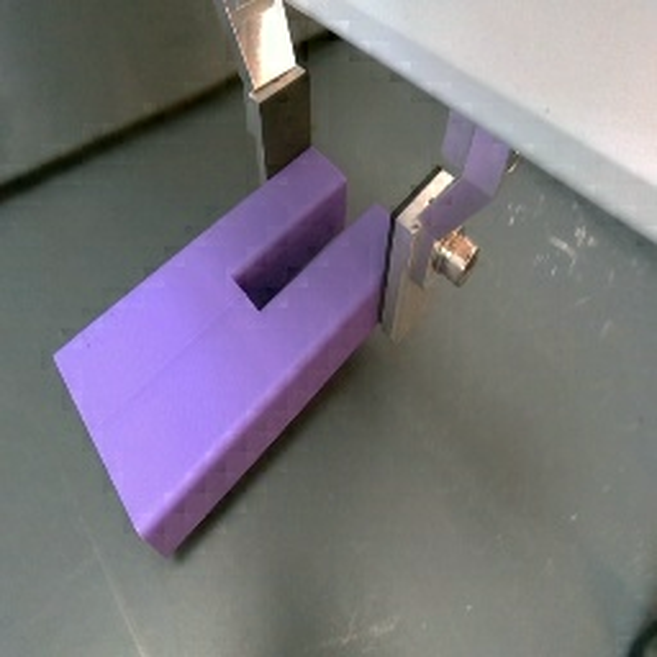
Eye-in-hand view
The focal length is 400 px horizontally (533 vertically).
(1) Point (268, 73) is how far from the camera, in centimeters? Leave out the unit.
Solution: 13.7
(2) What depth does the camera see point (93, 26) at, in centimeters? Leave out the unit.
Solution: 18.5
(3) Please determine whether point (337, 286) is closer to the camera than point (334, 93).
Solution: yes
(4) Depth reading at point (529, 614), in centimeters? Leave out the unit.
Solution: 11.6
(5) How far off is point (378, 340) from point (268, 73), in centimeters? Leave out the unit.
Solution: 8.3
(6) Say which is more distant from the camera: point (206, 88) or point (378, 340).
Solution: point (206, 88)
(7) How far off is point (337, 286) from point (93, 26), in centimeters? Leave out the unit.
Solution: 15.8
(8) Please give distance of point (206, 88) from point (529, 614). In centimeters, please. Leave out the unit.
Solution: 22.8
